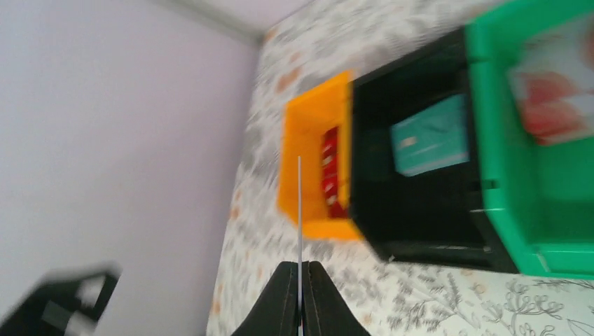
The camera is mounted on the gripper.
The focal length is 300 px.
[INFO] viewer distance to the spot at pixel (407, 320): 299 millimetres
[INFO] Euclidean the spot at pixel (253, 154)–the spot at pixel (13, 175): 406 millimetres
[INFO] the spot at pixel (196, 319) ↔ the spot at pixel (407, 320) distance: 555 millimetres
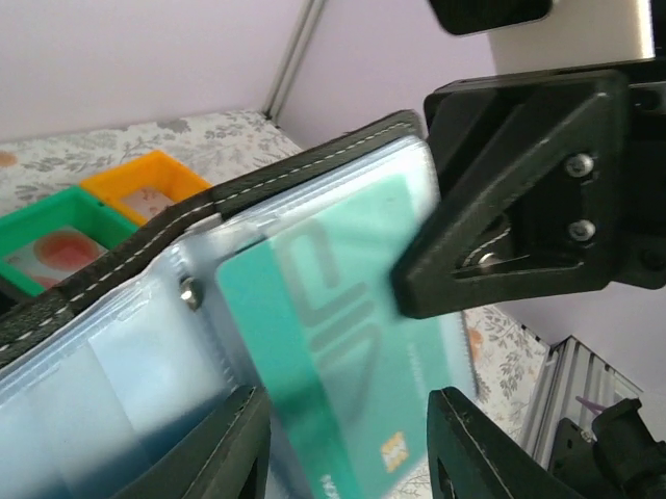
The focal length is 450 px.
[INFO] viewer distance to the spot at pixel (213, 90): 784 millimetres
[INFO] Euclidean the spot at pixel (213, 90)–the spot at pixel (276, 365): 773 millimetres
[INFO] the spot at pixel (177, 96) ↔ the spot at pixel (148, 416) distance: 732 millimetres
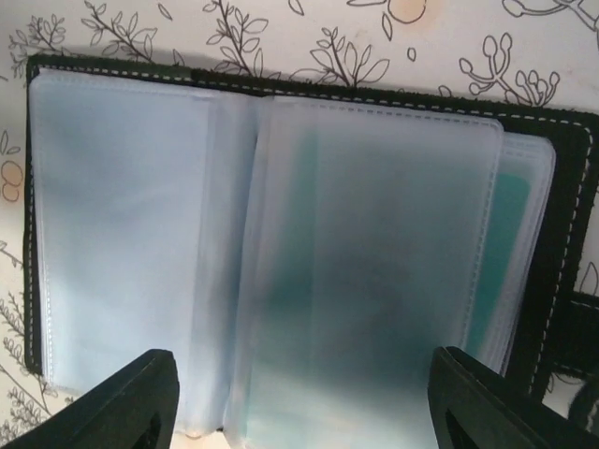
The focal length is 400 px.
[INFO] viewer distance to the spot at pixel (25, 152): 127 millimetres
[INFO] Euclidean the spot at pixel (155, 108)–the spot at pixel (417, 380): 96 millimetres
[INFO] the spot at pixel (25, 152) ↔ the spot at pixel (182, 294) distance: 72 millimetres
